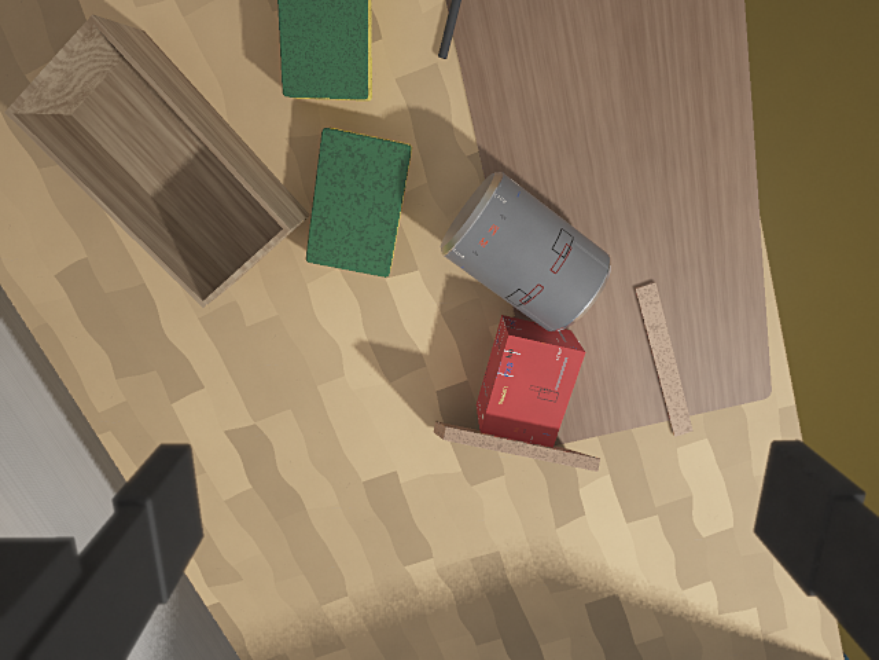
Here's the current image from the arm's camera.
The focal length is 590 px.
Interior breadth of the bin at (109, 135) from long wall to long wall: 3 in
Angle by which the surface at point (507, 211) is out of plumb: 59°
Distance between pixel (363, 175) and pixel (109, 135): 8 in
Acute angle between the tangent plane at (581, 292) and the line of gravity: 82°
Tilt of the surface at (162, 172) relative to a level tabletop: 0°
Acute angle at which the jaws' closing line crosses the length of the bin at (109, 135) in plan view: 50°
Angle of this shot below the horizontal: 71°
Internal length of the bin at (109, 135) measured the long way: 7 in
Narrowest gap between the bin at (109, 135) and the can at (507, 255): 4 in
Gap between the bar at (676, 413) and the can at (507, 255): 2 in
